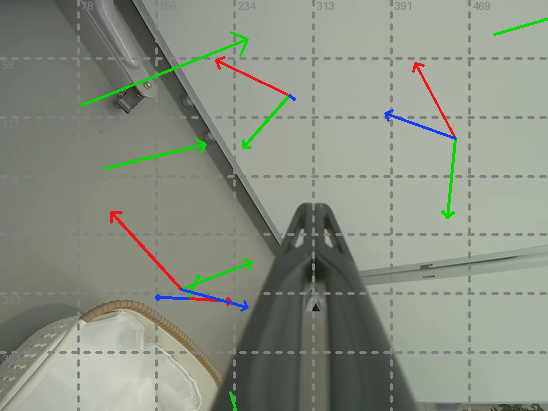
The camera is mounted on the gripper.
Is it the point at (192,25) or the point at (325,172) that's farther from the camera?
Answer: point at (325,172)
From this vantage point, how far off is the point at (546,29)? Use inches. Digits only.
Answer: 14.7
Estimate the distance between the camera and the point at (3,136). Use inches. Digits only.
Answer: 15.4
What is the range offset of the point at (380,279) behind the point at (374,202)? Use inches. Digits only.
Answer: 6.8
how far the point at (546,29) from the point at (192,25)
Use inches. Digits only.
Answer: 24.4
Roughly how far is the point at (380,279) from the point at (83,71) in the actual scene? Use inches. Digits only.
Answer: 35.0
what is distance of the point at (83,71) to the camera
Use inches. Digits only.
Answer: 19.7
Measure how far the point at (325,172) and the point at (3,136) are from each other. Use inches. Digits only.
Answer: 22.0
